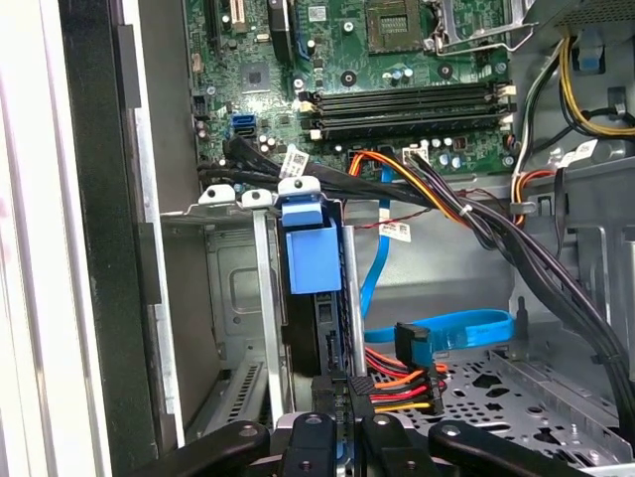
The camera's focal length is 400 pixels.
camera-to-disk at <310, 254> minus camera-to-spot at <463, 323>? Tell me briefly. -35 millimetres.
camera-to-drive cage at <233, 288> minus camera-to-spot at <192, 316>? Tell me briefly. 61 millimetres.
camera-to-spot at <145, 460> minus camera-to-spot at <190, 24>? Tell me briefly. -150 millimetres.
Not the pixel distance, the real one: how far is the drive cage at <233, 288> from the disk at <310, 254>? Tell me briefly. 172 millimetres or so.
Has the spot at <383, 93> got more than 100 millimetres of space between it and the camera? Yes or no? yes
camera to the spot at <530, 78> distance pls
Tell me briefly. Its depth is about 312 millimetres.
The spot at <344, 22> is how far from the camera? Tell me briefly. Roughly 301 millimetres.
